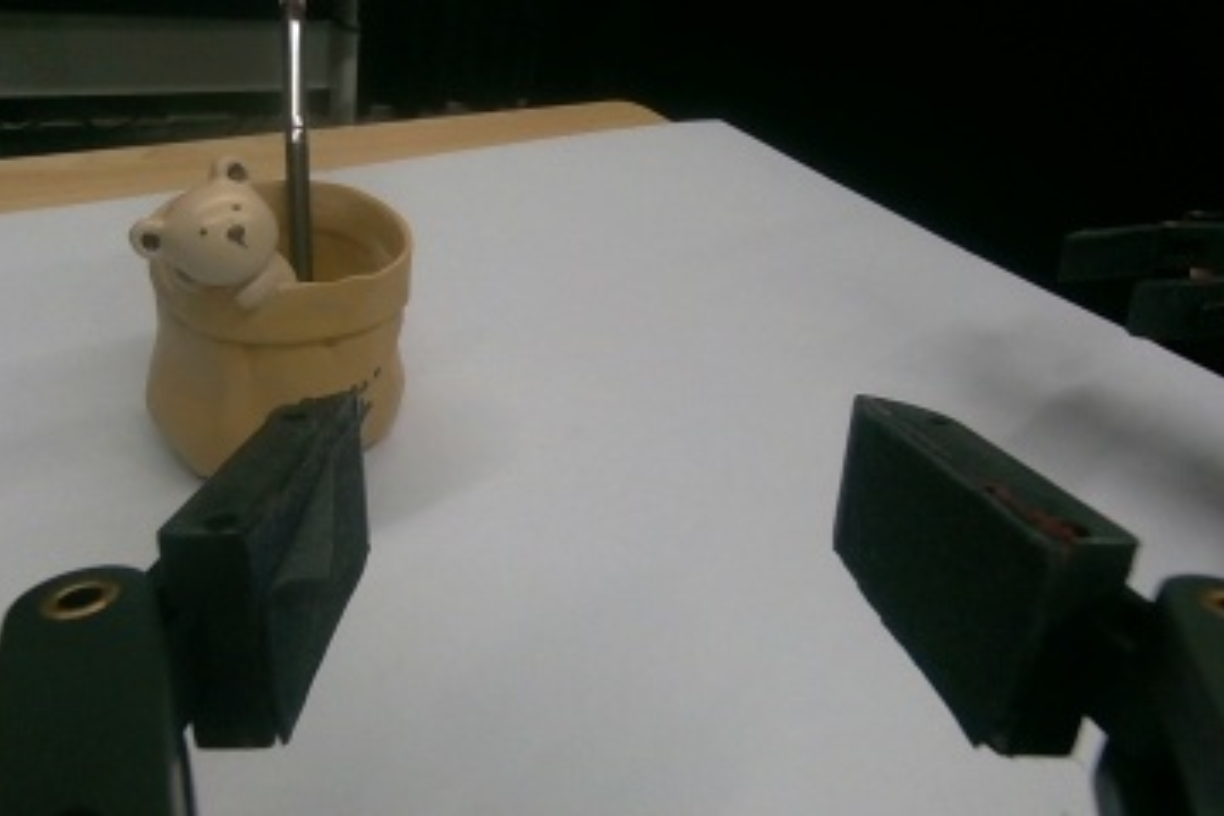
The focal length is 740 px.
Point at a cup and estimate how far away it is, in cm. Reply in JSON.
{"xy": [273, 331], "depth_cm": 21.1}
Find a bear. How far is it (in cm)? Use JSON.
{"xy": [215, 229], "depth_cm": 18.4}
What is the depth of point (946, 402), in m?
0.383
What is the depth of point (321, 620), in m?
0.082
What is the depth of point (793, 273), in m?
0.462
